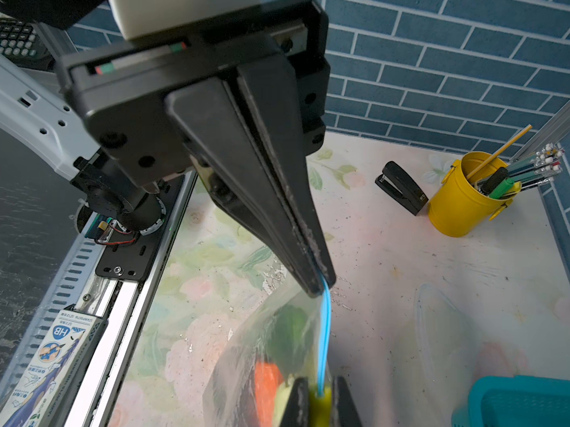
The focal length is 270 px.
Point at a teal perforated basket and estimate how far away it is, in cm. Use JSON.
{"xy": [527, 421], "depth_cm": 38.8}
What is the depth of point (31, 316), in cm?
37.1
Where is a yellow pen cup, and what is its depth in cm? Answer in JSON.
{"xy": [460, 207], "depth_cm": 45.5}
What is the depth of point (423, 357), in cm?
41.2
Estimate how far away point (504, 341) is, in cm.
43.9
